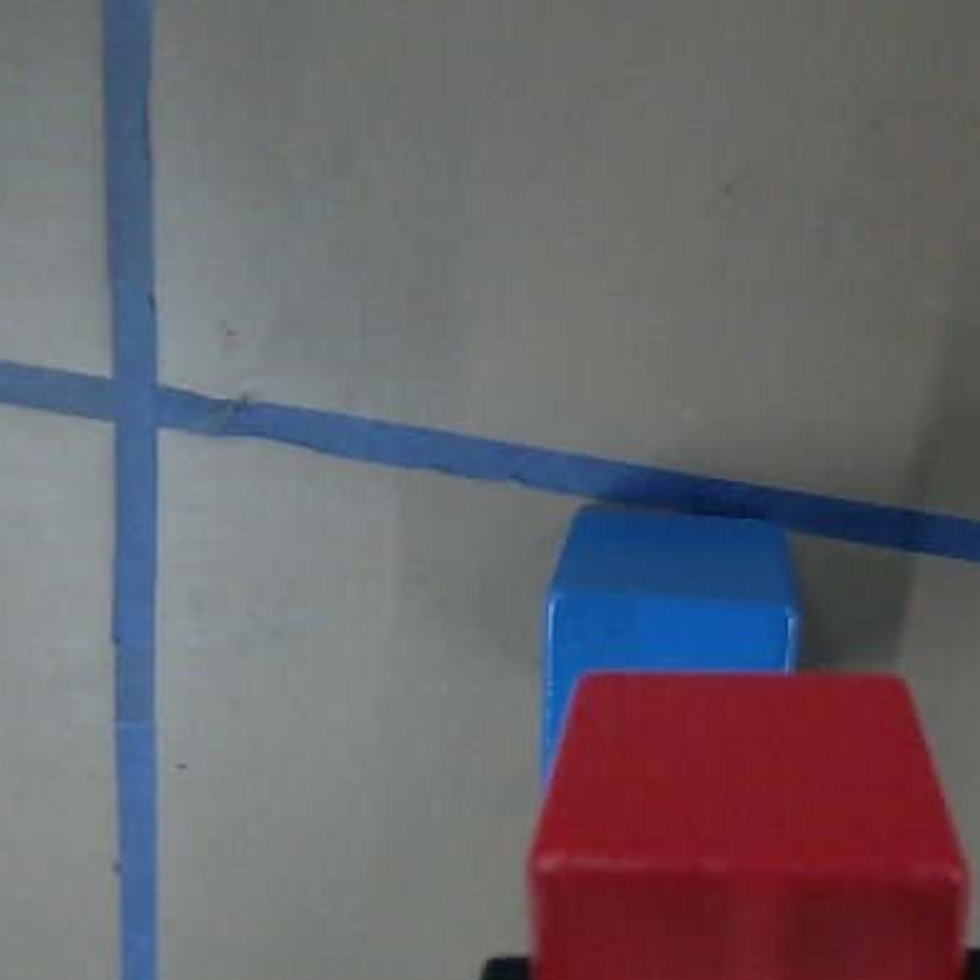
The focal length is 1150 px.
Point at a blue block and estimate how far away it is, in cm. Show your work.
Pixel: (654, 592)
Edge pixels: (546, 641), (796, 648)
Span in the image = sqrt((796 - 546)^2 + (648 - 641)^2) = 250 px
Actual span ≈ 4.9 cm
Distance = focal length * actual span / span in the image = 1150 * 4.9 / 250 = 22.5 cm
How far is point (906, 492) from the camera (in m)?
0.26
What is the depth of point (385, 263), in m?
0.25
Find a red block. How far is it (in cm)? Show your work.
Pixel: (749, 874)
Edge pixels: (533, 925), (962, 934)
Span in the image = sqrt((962 - 533)^2 + (934 - 925)^2) = 429 px
Actual span ≈ 4.9 cm
Distance = focal length * actual span / span in the image = 1150 * 4.9 / 429 = 13.1 cm
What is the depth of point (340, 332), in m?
0.25
